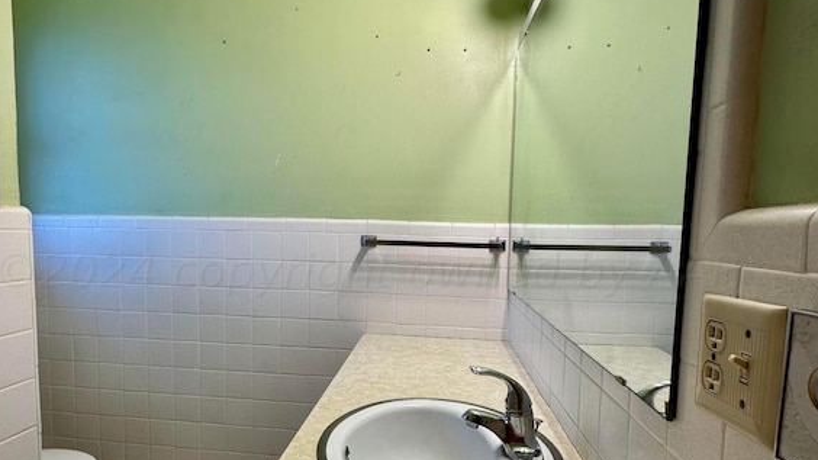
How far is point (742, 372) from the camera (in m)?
0.384
